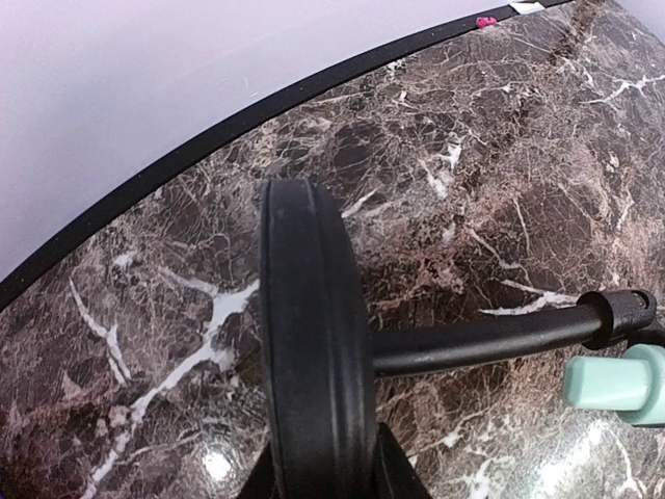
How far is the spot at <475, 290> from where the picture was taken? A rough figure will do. 18 centimeters, roughly.
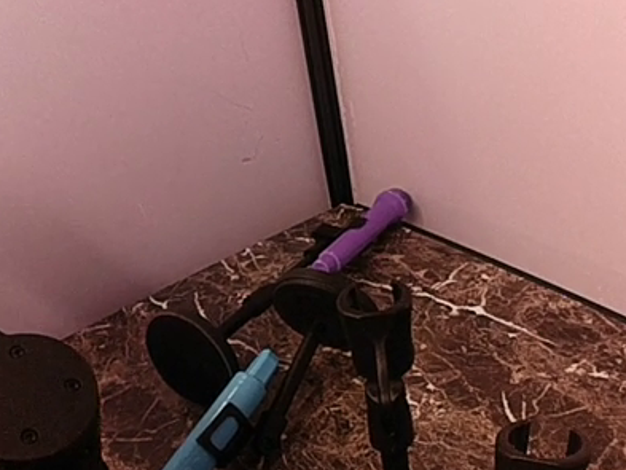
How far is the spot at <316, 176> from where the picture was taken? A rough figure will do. 91 centimeters, roughly.
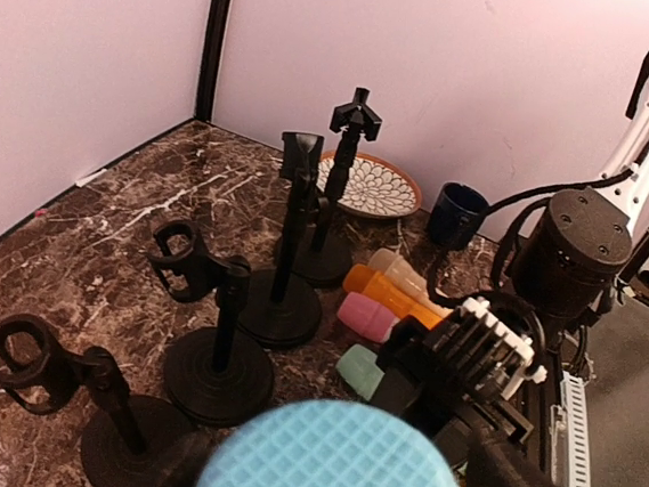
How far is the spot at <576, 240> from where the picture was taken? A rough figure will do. 17 centimeters, roughly.
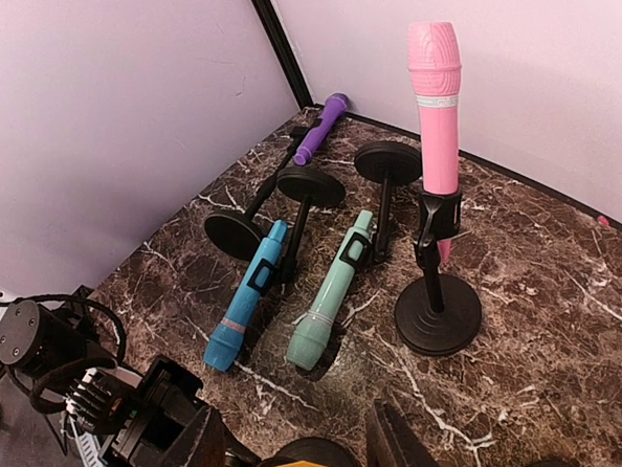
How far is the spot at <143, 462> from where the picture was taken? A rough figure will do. 19 centimeters, roughly.
